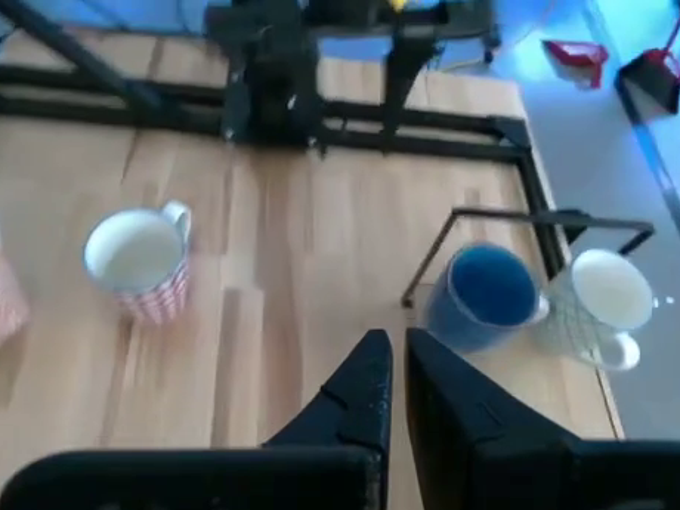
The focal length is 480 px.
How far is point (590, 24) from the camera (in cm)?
261.3
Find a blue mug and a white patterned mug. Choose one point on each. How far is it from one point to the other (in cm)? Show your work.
Blue mug: pixel (487, 300), depth: about 47.2 cm
White patterned mug: pixel (139, 241), depth: about 44.8 cm
Offset across the image: about 33.6 cm
Depth offset = 47.2 - 44.8 = 2.4 cm
Distance = sqrt(offset across the image^2 + depth offset^2) = sqrt(33.6^2 + 2.4^2) = 33.7 cm
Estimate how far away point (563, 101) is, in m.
2.225
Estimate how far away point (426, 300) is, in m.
0.507
